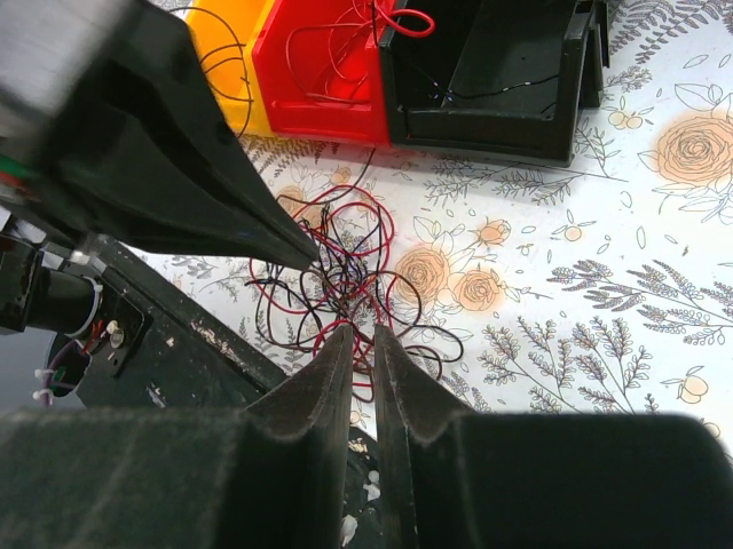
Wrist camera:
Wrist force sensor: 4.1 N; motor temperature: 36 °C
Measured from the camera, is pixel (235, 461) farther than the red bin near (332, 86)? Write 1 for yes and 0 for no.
0

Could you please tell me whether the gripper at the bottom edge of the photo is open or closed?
Nearly closed, with a narrow gap

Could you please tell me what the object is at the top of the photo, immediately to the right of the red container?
A black plastic bin

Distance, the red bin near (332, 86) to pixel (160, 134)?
Just about 11.2 inches.

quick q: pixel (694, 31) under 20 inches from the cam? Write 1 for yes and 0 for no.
1

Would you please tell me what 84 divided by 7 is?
12

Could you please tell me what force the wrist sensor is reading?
4.1 N

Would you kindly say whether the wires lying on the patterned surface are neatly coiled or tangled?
The wires are tangled together in a loose, messy pile.

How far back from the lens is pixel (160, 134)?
The camera is 5.6 inches from pixel (160, 134).

